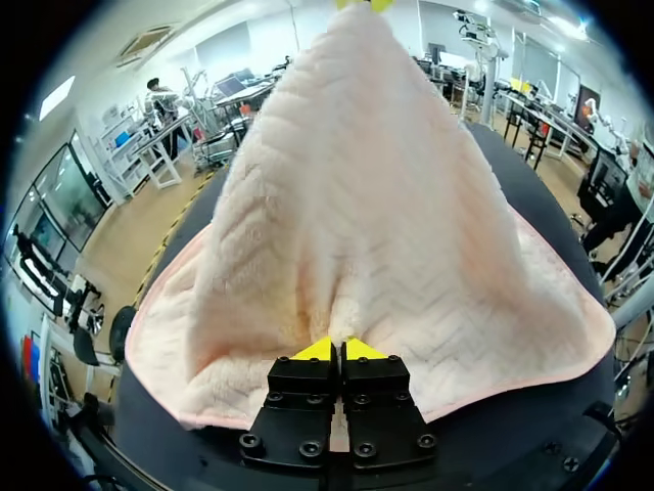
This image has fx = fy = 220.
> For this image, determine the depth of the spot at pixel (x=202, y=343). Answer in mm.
124 mm
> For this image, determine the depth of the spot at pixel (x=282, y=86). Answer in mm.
95 mm
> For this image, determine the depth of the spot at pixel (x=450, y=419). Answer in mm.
115 mm
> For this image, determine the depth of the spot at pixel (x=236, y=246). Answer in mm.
106 mm
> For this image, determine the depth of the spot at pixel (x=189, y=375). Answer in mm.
133 mm
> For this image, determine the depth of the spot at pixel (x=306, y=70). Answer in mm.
92 mm
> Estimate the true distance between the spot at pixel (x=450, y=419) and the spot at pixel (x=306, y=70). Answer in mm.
262 mm
